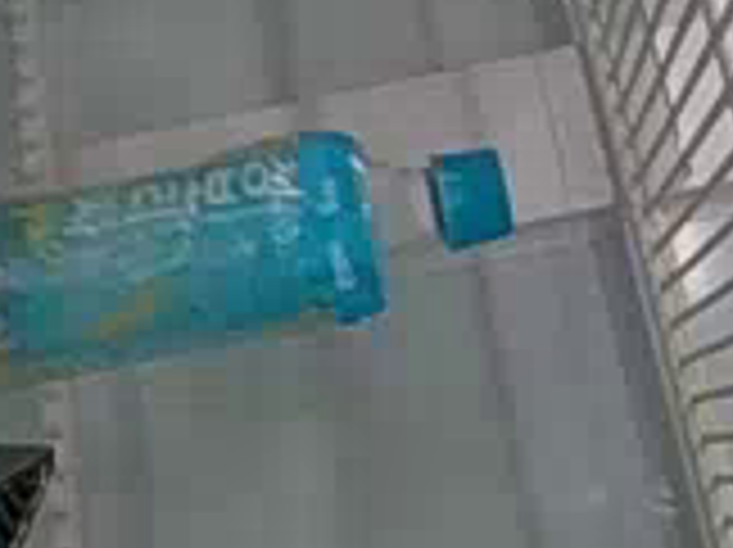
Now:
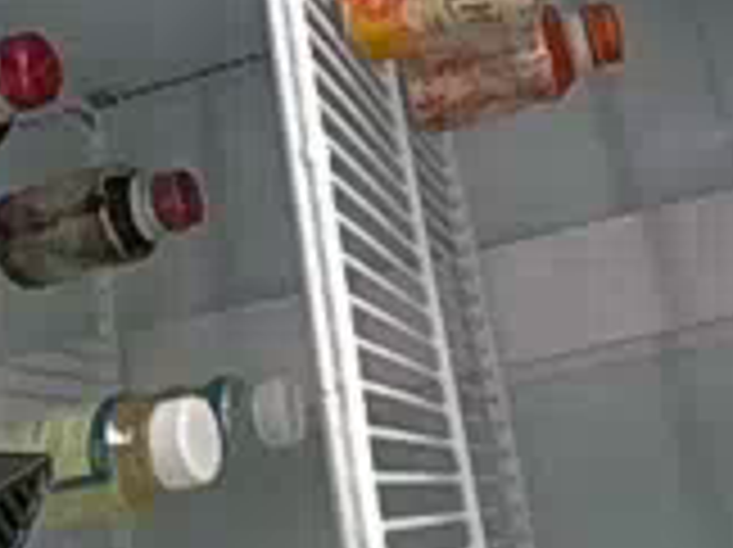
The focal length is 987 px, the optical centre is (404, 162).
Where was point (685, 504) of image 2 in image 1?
[318, 501]
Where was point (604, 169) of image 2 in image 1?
[251, 42]
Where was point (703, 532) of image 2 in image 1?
[339, 539]
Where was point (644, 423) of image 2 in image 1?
[273, 388]
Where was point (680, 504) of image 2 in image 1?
[312, 501]
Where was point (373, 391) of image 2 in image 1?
out of view
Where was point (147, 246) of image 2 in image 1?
out of view
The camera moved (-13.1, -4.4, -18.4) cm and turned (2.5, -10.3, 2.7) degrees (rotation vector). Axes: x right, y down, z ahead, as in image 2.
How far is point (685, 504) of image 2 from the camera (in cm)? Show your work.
Match in image 1: (318, 501)
Lens distortion: small
With the camera's turn undone = (318, 501) rotated by (-2.5, 10.3, -2.7) degrees = (513, 550)
Shift in x = 513 - 685 = -172 px
Pixels from centre = 513 - 404 = 109 px
Depth = (focal length * move right - pixels from centre * move ahead) / shift = (987 * (-13.1) - 109 * (-18.4)) / (-172) = (-12929.7 - (-2005.6)) / (-172) = -10924.1 / (-172) = 63.5 cm
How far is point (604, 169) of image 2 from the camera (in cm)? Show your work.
Match in image 1: (251, 42)
Lens distortion: small
With the camera's turn undone = (251, 42) rotated by (-2.5, 10.3, -2.7) degrees = (426, 90)
Shift in x = 426 - 604 = -178 px
Pixels from centre = 426 - 404 = 22 px
Depth = (focal length * move right - pixels from centre * move ahead) / shift = (987 * (-13.1) - 22 * (-18.4)) / (-178) = (-12929.7 - (-404.8)) / (-178) = -12524.9 / (-178) = 70.4 cm
